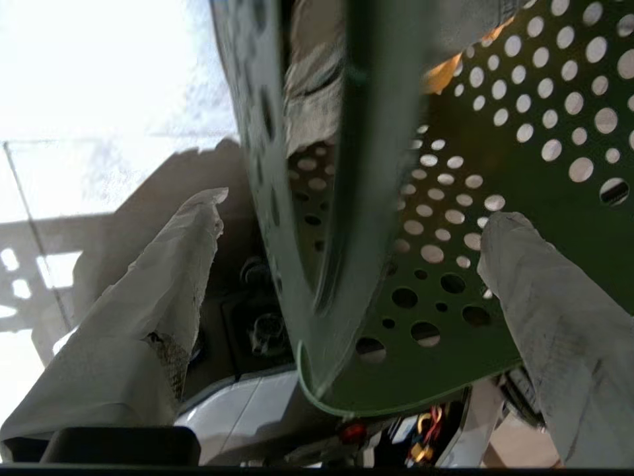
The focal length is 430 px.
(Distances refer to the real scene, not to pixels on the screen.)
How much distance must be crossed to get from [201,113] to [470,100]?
0.259 metres

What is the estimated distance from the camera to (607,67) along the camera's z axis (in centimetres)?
28.4

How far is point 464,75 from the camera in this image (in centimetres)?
36.9

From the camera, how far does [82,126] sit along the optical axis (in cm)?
39.8

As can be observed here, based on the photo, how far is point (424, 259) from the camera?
0.312 meters

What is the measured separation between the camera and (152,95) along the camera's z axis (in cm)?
41.0

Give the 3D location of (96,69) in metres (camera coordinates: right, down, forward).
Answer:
(-0.195, -0.149, 0.377)

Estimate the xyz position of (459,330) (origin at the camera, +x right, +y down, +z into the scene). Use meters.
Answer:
(0.090, 0.058, 0.271)

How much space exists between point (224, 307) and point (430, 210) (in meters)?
0.178

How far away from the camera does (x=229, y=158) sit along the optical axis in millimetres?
482

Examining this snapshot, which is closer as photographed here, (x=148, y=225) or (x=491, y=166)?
(x=491, y=166)

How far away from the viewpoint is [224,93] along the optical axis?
439mm

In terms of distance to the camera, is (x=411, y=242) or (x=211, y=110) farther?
(x=211, y=110)

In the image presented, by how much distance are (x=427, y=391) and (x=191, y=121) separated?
1.125ft

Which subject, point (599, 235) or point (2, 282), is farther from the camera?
point (2, 282)

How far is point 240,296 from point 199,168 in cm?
19.8

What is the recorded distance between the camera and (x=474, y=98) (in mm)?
366

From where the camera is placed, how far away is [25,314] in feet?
1.579

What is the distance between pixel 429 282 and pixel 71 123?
0.347m

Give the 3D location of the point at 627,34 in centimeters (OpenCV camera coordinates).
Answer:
(19.7, -12.9, 27.3)

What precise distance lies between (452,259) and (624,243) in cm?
11.2
